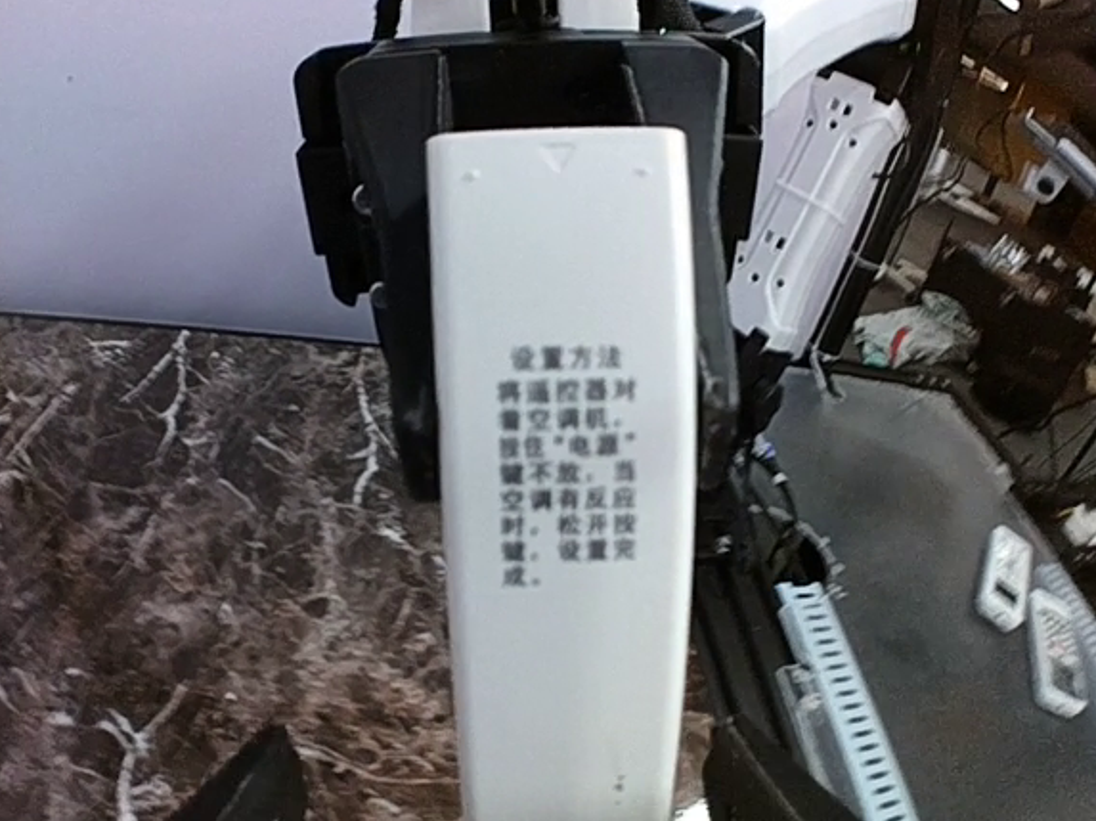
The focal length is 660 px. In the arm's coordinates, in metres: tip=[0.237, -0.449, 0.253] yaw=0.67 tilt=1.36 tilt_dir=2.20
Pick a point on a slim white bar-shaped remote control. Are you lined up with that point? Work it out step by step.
Slim white bar-shaped remote control: at (559, 226)
Spot straight below the gripper: (506, 758)
Offset right in the picture ≈ -0.007 m (as if seen from straight overhead; perspective puts the point's pixel right of the landing spot)
Offset up in the picture ≈ 0.022 m
Picture right, in the arm's axes = (cos(yaw), sin(yaw)) = (cos(0.67), sin(0.67)) = (0.784, 0.621)
Picture up, in the arm's axes = (-sin(yaw), cos(yaw)) = (-0.621, 0.784)
Move = offset right * picture right + offset up * picture up = -0.007 * (0.784, 0.621) + 0.022 * (-0.621, 0.784) = (-0.019, 0.013) m
Goal = tip + move = (0.237, -0.449) + (-0.019, 0.013) = (0.218, -0.436) m
Length of the move = sqrt((-0.019)^2 + 0.013^2) = 0.023 m
Lined up (within 0.02 m)? 0.023 >= 0.02, so no
